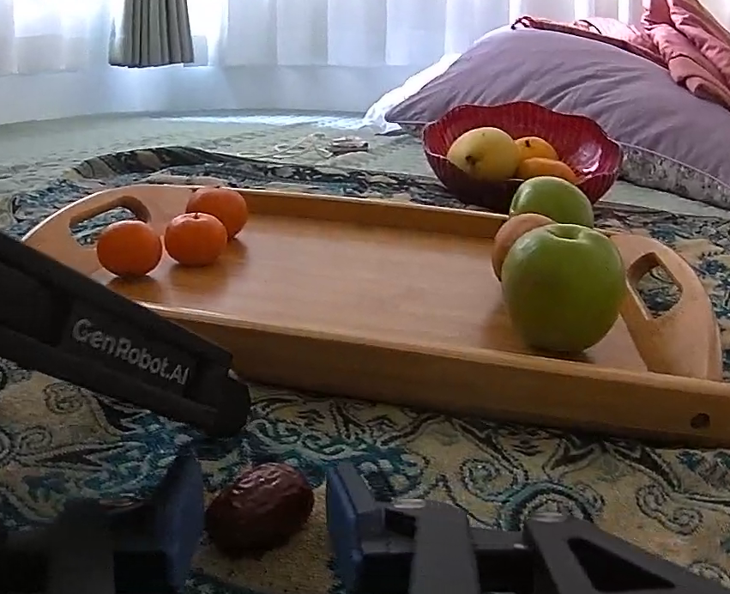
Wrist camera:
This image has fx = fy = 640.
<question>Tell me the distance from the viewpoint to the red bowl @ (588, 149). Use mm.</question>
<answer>666 mm</answer>
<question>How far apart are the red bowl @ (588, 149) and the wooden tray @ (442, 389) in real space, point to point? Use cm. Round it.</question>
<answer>52 cm</answer>
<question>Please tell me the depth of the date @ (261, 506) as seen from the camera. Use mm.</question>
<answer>143 mm</answer>
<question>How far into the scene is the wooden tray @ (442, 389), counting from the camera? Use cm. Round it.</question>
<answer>23 cm</answer>
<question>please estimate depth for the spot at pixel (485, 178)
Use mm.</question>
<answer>609 mm</answer>
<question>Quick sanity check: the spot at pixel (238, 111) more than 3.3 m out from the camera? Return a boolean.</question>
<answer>False</answer>
